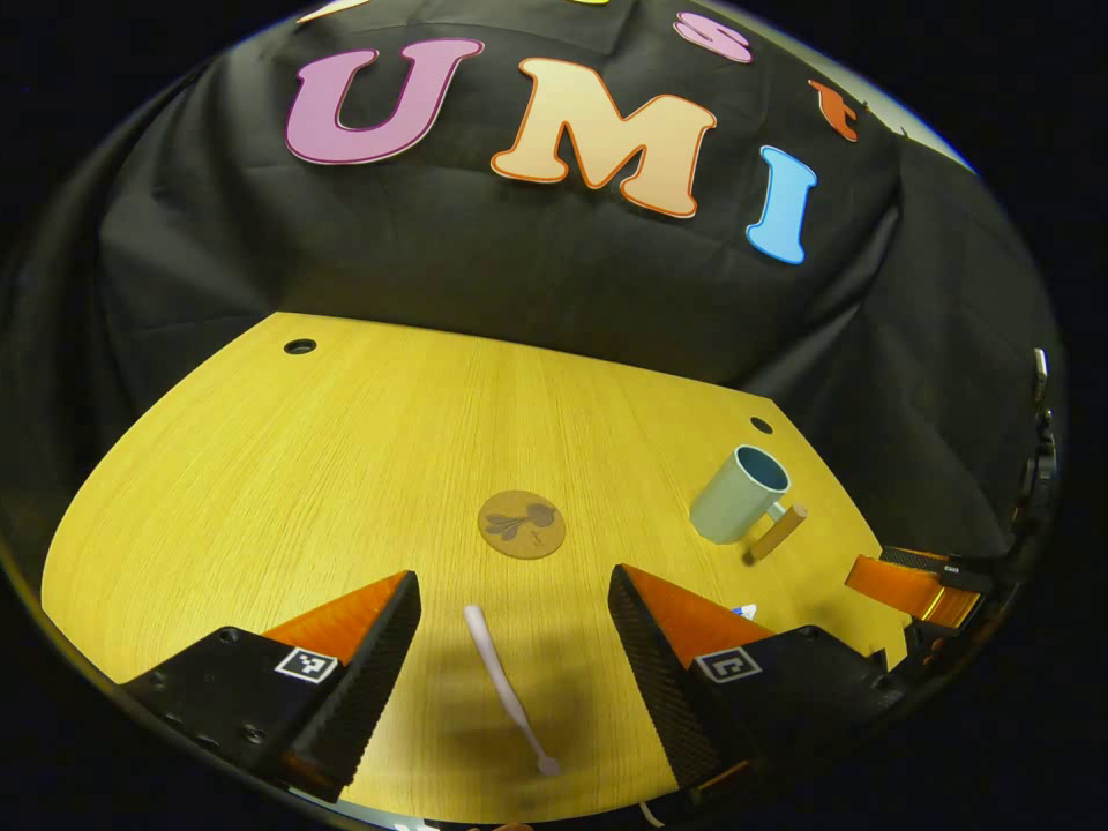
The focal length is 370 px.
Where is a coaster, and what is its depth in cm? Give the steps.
Pixel: (521, 523)
Opposite edges: (479, 525), (563, 525)
Span in pixels = 563 - 479 = 84 px
True span ~ 8.0 cm
Depth = focal length * true span / span in pixels = 370 * 8.0 / 84 = 35.2 cm
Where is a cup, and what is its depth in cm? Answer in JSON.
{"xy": [746, 488], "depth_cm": 29.4}
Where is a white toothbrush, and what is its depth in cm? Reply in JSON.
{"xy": [469, 609], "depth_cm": 24.9}
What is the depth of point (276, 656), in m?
0.061
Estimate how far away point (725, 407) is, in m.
0.617
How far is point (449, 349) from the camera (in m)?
0.588
